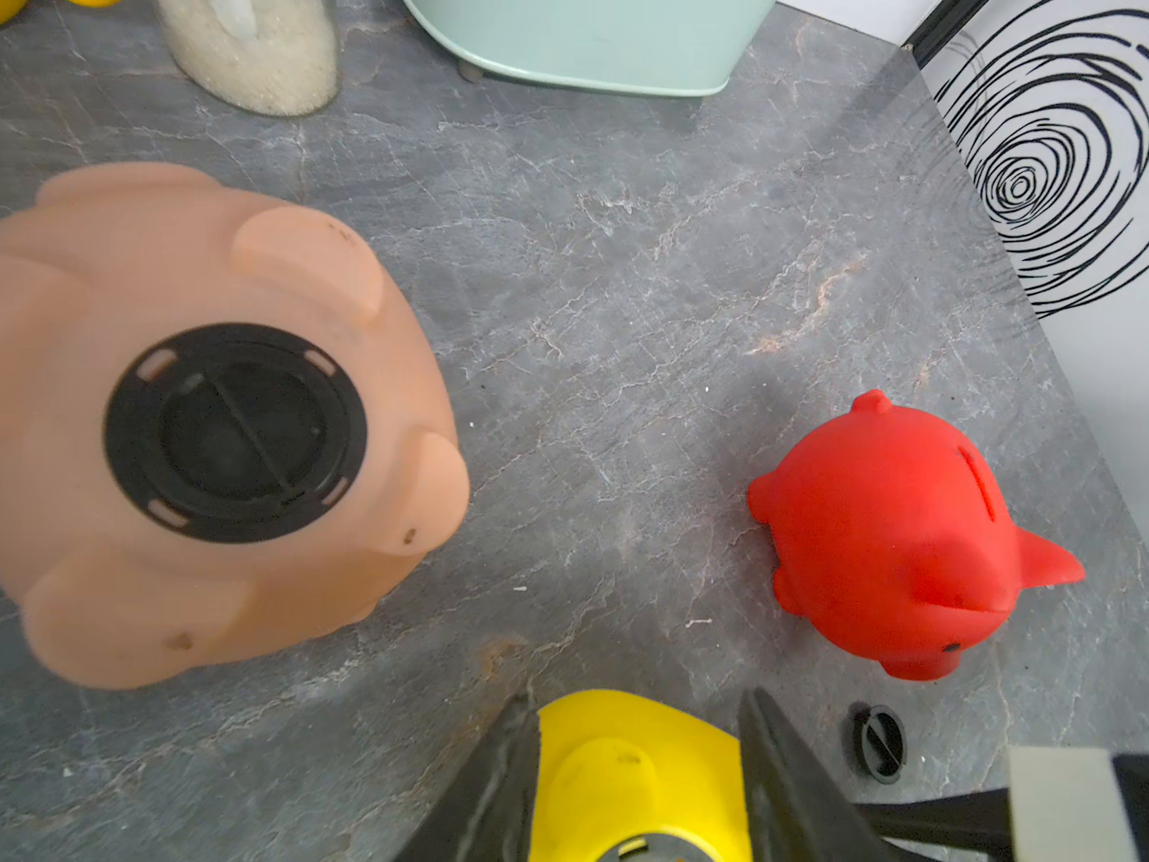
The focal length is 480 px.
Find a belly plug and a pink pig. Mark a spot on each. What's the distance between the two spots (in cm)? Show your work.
Belly plug: at (235, 431), depth ≈ 10.5 cm
Pink pig: at (177, 418), depth ≈ 9.8 cm
Difference across the image ≈ 0.7 cm
Depth difference = 10.5 - 9.8 = 0.7 cm
Straight-line distance = sqrt(difference across the image^2 + depth difference^2) = sqrt(0.7^2 + 0.7^2) = 1.0 cm
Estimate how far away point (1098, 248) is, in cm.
51.9
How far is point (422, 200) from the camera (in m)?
0.240
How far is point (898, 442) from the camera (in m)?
0.212
